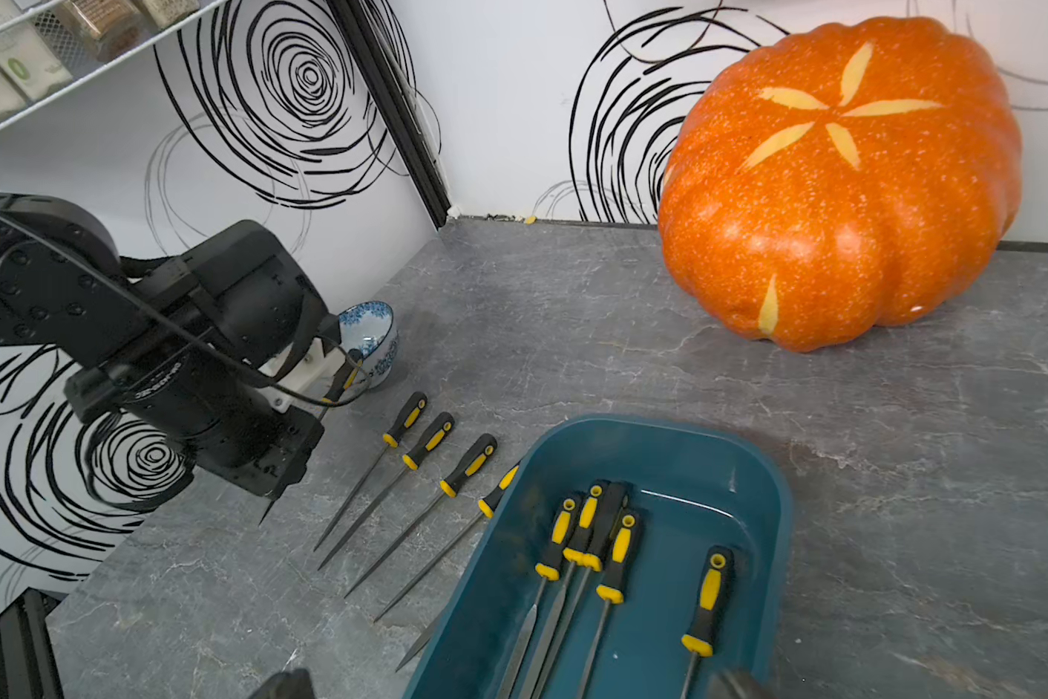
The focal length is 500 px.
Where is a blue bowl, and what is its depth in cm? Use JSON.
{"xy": [709, 490], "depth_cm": 33.6}
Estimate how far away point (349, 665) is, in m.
0.370
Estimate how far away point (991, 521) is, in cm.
28.1
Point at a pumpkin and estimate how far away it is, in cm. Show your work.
Pixel: (842, 183)
Edge pixels: (795, 35), (879, 324)
Size in the image = sqrt((879 - 795)**2 + (324 - 35)**2) = 301 px
Actual size ~ 20.3 cm
Distance from the camera = focal length * actual size / size in the image = 500 * 20.3 / 301 = 33.7 cm
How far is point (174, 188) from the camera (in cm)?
58.9
